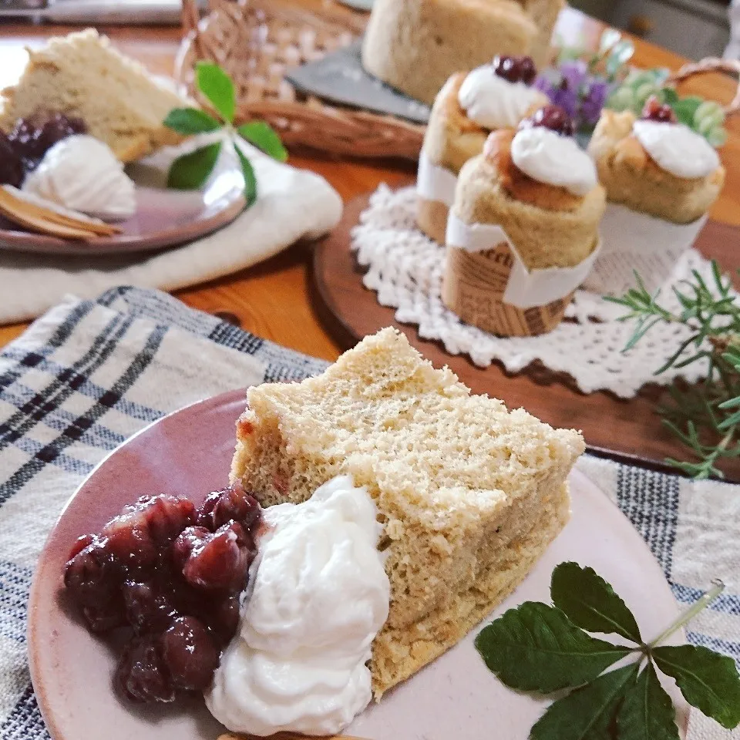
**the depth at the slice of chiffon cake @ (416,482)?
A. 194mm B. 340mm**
B.

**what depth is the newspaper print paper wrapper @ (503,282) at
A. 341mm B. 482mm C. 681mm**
B.

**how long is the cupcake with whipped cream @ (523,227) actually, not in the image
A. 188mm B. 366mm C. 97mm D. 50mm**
C.

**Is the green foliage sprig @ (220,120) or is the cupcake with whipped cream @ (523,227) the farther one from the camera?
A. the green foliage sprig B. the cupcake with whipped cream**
A.

